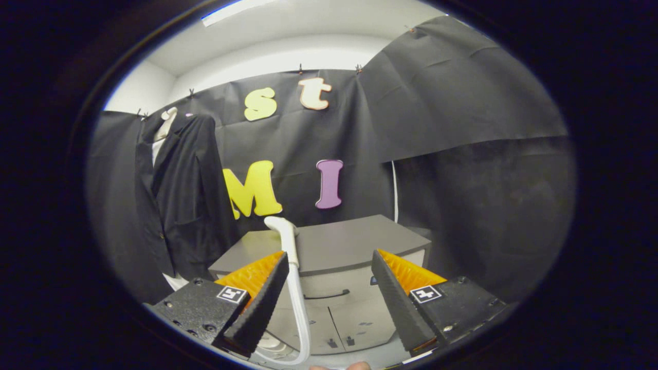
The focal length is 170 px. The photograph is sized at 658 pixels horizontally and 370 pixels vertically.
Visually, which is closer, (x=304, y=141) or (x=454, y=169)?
(x=454, y=169)

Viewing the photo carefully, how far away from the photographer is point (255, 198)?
816mm

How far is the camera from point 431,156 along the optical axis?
62.3cm

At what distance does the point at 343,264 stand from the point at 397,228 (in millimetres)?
266

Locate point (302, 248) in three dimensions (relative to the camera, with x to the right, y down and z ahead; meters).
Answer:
(-0.086, 0.191, 0.416)

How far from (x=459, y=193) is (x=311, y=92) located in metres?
1.019

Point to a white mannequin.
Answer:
(165,123)

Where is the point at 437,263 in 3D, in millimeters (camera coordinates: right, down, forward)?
(523, 444, 622)

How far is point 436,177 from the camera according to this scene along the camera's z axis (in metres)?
0.620

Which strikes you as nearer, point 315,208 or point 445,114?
point 445,114

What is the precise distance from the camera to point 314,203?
0.915 metres

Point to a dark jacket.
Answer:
(180, 205)

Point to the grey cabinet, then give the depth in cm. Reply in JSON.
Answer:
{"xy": [349, 244], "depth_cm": 42.6}

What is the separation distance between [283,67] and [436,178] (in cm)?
128.6

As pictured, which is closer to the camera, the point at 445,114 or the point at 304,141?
the point at 445,114

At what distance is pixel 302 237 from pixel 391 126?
71.6cm

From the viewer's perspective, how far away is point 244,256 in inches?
14.14

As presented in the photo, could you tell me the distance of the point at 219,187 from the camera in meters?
0.404

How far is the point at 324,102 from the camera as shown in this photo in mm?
892

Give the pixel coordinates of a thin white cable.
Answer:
[395, 190]

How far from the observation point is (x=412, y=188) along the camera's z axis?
0.810 metres
